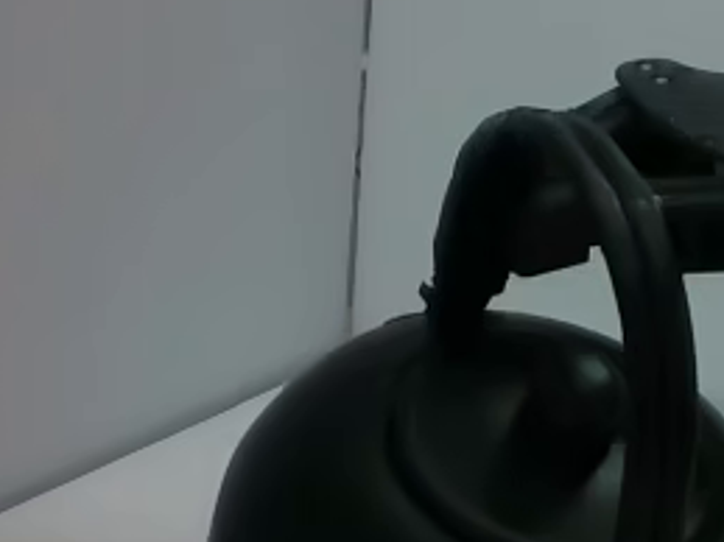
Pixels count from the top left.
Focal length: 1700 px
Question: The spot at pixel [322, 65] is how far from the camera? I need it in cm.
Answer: Estimated at 81.8 centimetres.

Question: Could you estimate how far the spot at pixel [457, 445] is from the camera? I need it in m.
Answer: I'd say 0.322 metres.

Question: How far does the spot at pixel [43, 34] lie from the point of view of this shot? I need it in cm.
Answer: It's about 62.6 centimetres away.

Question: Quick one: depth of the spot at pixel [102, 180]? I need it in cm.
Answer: Estimated at 67.0 centimetres.

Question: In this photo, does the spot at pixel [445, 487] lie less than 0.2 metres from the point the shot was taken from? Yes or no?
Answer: No

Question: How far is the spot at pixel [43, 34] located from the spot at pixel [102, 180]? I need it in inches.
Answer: Roughly 2.6 inches in a straight line.

